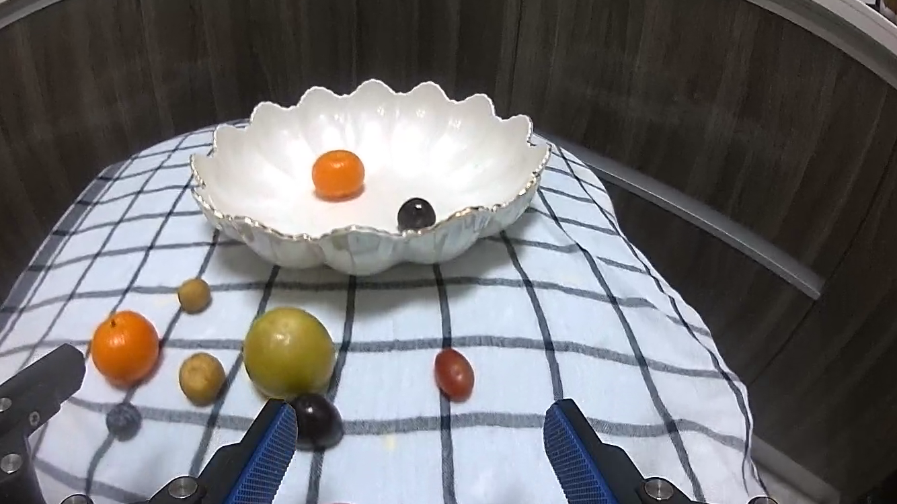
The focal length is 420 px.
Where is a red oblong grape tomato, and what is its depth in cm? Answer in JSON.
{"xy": [453, 371], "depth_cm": 21.1}
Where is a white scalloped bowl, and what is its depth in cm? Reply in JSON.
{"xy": [472, 162], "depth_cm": 38.1}
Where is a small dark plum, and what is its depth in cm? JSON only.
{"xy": [319, 416], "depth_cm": 18.0}
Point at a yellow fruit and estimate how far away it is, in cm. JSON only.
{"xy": [288, 353], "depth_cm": 18.9}
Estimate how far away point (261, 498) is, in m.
0.086
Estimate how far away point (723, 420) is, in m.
0.183
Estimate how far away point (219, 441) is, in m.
0.186
